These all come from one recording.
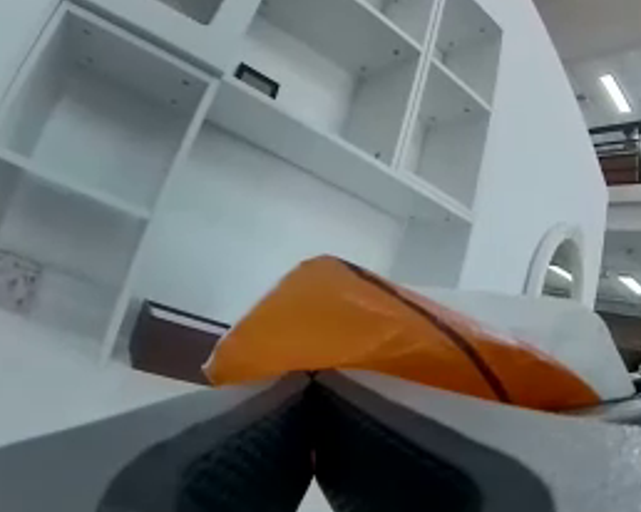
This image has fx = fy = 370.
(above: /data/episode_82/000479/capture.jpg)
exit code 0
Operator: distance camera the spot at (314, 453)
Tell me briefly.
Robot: About 0.112 m.
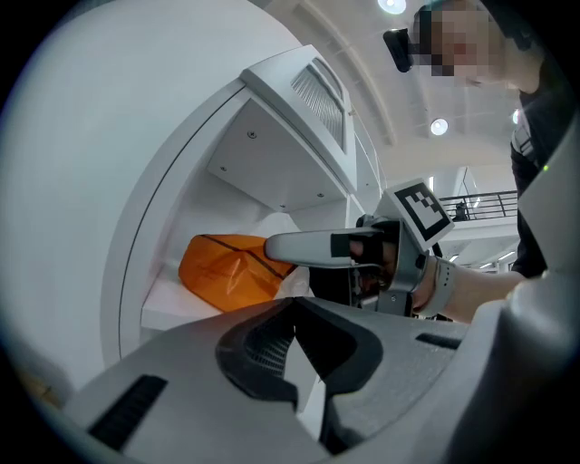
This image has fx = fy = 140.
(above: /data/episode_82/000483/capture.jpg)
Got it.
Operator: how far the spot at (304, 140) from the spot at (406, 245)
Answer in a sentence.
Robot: They're about 0.196 m apart.
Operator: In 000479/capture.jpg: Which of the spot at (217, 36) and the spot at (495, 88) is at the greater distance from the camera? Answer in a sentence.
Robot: The spot at (495, 88) lies farther out.
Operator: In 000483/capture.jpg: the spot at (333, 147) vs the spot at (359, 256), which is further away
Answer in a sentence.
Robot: The more distant is the spot at (333, 147).
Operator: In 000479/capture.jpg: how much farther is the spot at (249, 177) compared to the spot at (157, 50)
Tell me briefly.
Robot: 0.345 m more distance.
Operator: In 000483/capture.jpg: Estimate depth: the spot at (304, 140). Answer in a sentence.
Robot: I'd estimate 0.191 m.
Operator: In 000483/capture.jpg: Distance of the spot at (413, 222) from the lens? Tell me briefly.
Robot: Around 0.091 m.
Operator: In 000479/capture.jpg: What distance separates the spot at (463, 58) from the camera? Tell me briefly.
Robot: 1.032 m, roughly.
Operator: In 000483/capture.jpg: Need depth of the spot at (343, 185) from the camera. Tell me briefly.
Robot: Around 0.272 m.
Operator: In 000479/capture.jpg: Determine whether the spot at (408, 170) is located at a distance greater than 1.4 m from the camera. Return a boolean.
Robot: false
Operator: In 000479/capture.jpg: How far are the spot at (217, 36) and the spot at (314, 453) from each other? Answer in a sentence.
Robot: It's about 0.612 m.
